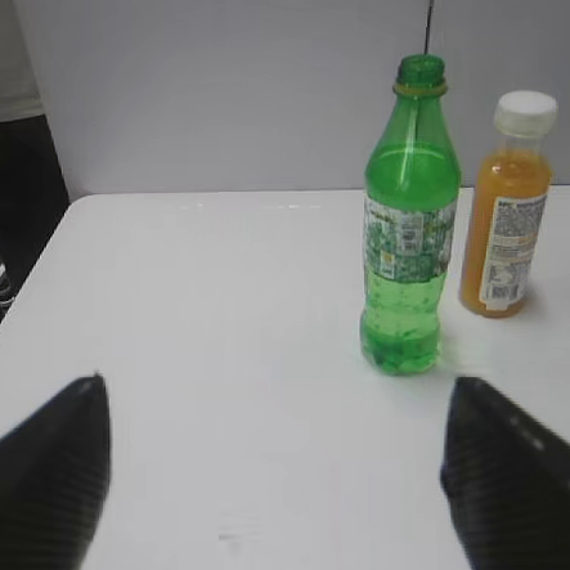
the green sprite bottle at 412,171 left-right relation to gripper: right
the green sprite bottle at 412,171 depth value: 387 millimetres
fingertip-to-orange juice bottle at 515,174 lateral offset: 178 millimetres right
forward gap from the gripper tips along the gripper's axis to the orange juice bottle at 515,174: 352 millimetres
